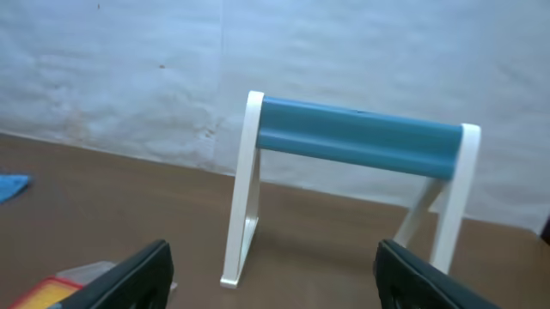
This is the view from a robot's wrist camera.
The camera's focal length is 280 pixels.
Guess how far the point at (x=81, y=238) is from the lens.
(A) 0.162 m (B) 0.275 m (C) 0.467 m (D) 0.793 m
Answer: (C) 0.467 m
Which one is farther, camera-wise: the point at (x=179, y=117) or the point at (x=417, y=62)?
(A) the point at (x=417, y=62) (B) the point at (x=179, y=117)
Answer: (B) the point at (x=179, y=117)
How much farther from the viewer is the point at (x=203, y=113) than the point at (x=318, y=130)?
(A) 0.151 m (B) 0.307 m (C) 0.074 m (D) 0.625 m
Answer: (B) 0.307 m
is the point at (x=38, y=243) closer than 0.2 m to the camera
(A) Yes (B) No
Answer: (B) No
Tell me how far it is between the point at (x=49, y=214) and the point at (x=179, y=117).
(A) 0.326 m (B) 0.209 m
Answer: (A) 0.326 m
Guess how far the point at (x=49, y=214) is from the lens.
(A) 0.511 m (B) 0.329 m
Answer: (A) 0.511 m
